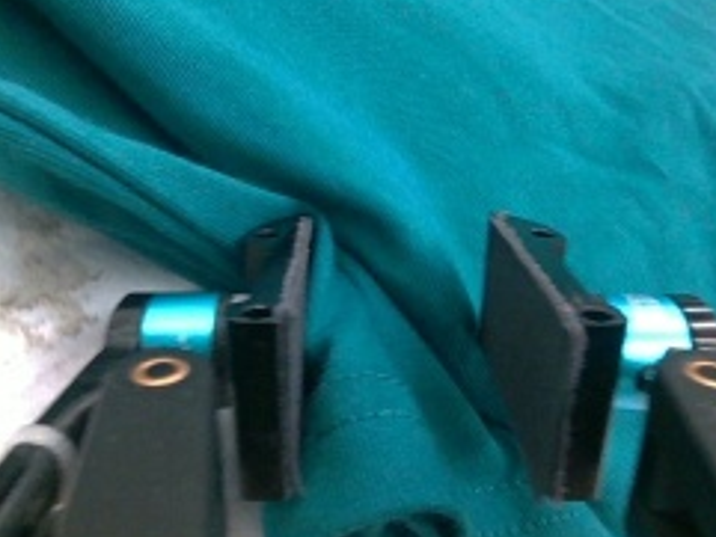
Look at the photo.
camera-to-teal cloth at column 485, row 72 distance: 6.6 inches.
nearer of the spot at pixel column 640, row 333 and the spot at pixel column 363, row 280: The spot at pixel column 640, row 333.
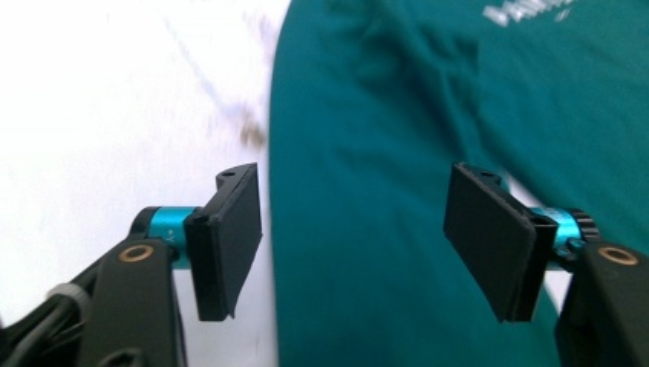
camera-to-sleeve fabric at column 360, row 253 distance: 5.6 inches.
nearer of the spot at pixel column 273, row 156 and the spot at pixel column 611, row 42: The spot at pixel column 273, row 156.
